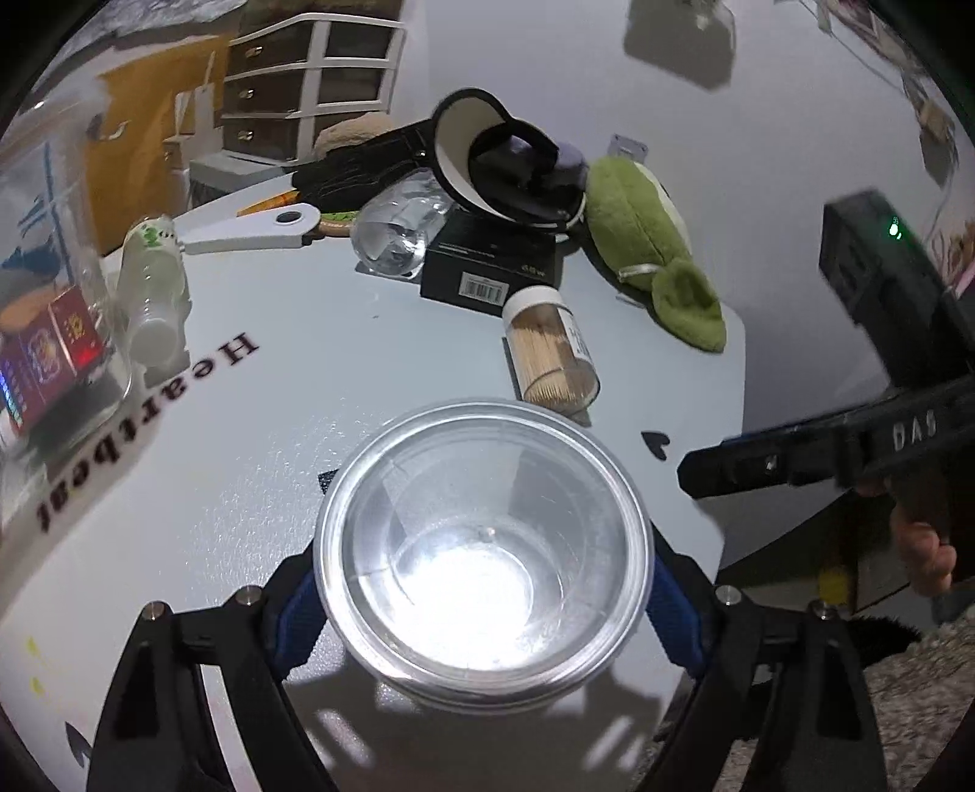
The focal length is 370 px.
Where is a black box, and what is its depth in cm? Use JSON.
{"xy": [494, 265], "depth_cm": 26.5}
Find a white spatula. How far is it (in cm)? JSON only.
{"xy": [250, 229], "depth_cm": 29.4}
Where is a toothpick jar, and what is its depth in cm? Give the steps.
Location: (552, 354)
Endpoints: (512, 370), (584, 343)
Span in the image = √((584 − 512)² + (370 − 343)²) = 77 px
True span ≈ 4.8 cm
Distance from the camera = focal length × true span ÷ span in the image = 370 × 4.8 ÷ 77 = 23.1 cm
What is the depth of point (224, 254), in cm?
28.7
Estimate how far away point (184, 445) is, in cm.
17.0
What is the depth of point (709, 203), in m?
0.39
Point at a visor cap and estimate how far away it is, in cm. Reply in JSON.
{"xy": [500, 165], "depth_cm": 40.4}
